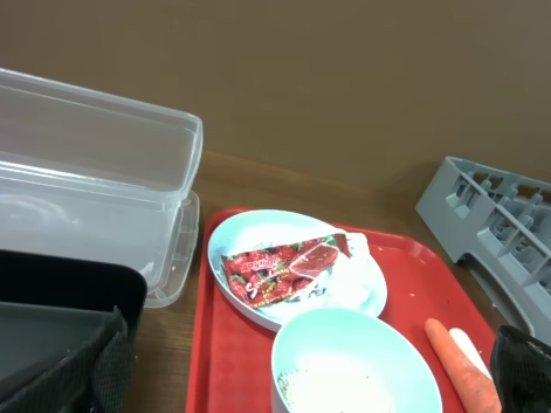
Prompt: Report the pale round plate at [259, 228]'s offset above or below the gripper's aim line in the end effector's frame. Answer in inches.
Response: Down: 5 in

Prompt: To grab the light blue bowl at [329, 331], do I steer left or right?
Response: Right

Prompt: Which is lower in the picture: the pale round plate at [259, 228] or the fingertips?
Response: The fingertips

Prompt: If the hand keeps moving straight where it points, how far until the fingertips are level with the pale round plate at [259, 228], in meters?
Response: Around 0.30 m

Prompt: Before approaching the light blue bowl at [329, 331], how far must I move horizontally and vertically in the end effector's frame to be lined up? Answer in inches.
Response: Right: 1 in, then down: 6 in

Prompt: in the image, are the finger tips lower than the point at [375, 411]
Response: No

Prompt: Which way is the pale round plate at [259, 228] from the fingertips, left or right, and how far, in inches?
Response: Left: 2 in

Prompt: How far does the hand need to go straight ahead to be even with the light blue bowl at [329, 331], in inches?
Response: Around 6 in

